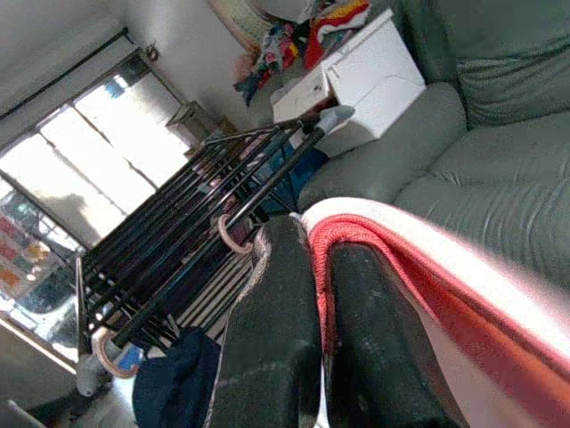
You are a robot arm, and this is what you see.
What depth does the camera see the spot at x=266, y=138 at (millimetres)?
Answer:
Seen from the camera, the spot at x=266, y=138 lies at a depth of 795 mm.
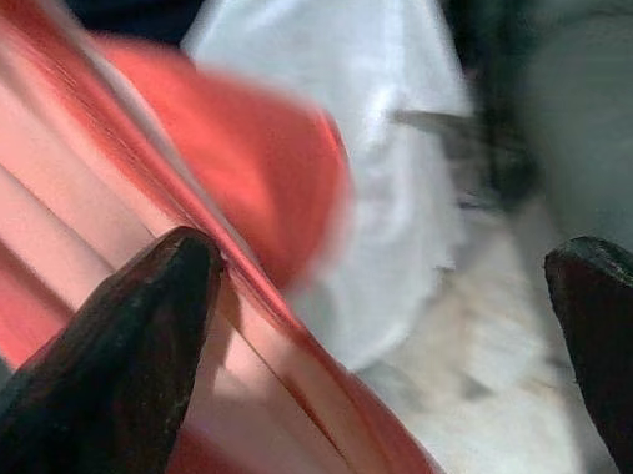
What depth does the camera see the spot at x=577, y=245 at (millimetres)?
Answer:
Seen from the camera, the spot at x=577, y=245 lies at a depth of 94 mm.
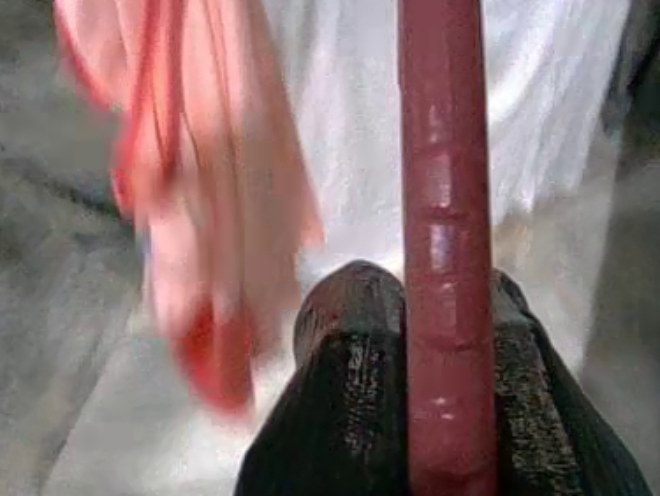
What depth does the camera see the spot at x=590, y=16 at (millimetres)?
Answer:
Seen from the camera, the spot at x=590, y=16 lies at a depth of 699 mm.
